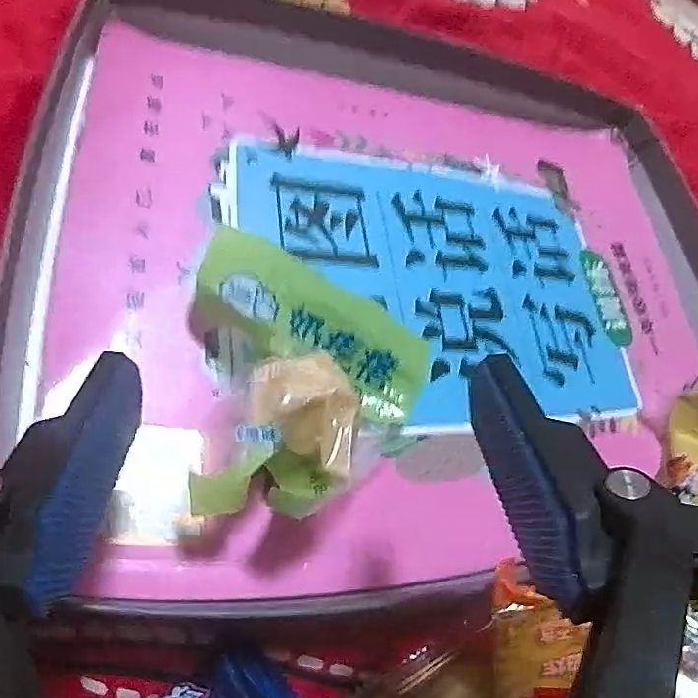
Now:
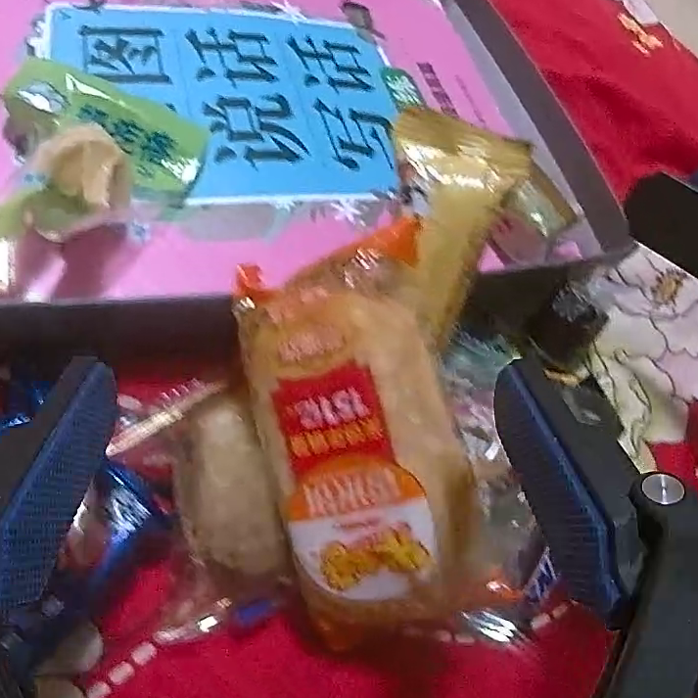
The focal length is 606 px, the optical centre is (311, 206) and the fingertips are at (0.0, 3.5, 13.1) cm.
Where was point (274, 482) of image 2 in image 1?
out of view
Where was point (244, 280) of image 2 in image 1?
[503, 581]
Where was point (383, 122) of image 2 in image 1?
[584, 323]
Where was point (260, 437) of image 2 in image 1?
out of view
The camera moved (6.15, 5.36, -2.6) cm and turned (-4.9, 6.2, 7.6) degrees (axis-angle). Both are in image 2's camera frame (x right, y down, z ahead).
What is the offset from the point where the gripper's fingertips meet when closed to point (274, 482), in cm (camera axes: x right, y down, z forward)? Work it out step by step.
Same point in image 1: out of view, so can't triangulate
Estimated depth: about 13.7 cm
Right of the camera: about -0.9 cm
Down from the camera: about 6.7 cm
Offset = (right, down, depth) - fingertips = (-0.9, 6.7, 13.7) - (0.0, 3.5, 13.1) = (-0.9, 3.2, 0.6) cm
Between the fingers? no
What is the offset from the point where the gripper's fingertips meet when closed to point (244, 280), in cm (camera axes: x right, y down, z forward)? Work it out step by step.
Same point in image 1: (503, 581)
Lens distortion: too large to triangulate
Estimated depth: about 15.8 cm
Right of the camera = (x - centre x) * depth / focal length = (244 - 311) * 15.8 / 606 = -1.7 cm
Down from the camera = (y - centre y) * depth / focal length = (280 - 206) * 15.8 / 606 = 1.9 cm
Offset = (right, down, depth) - fingertips = (-1.7, 1.9, 15.8) - (0.0, 3.5, 13.1) = (-1.7, -1.6, 2.7) cm
Between the fingers? no
